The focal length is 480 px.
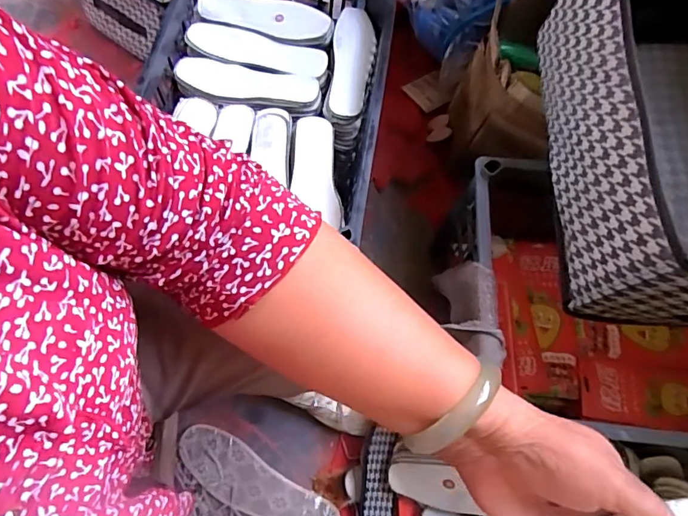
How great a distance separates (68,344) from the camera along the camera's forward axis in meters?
0.218

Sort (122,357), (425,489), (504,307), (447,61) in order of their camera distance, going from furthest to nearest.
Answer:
(447,61) > (504,307) > (425,489) > (122,357)

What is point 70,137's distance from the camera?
0.647ft

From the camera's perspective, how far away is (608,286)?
51.9 cm

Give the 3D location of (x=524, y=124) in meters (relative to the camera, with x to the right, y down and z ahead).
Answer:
(0.262, -0.198, 0.740)

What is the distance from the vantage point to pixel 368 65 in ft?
2.523

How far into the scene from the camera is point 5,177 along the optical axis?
183 mm

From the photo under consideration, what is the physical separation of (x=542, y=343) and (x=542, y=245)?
0.546ft

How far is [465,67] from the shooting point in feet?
2.995

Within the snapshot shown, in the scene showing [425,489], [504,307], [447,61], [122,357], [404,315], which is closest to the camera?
[122,357]

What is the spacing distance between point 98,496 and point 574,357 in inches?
27.86

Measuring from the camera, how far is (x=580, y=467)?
272mm

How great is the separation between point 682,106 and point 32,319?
0.800 metres

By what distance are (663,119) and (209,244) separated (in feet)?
2.161

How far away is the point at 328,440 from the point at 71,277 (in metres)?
0.615

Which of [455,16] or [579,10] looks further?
[455,16]

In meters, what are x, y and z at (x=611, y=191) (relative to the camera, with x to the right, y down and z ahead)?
(0.262, -0.066, 0.505)

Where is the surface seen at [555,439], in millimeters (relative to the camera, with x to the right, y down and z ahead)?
(115, 100, 280)

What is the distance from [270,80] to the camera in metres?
0.772

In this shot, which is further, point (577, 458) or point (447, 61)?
point (447, 61)

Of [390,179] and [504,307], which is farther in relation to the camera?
[390,179]

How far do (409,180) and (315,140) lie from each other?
0.836 feet

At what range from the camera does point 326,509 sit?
2.341ft
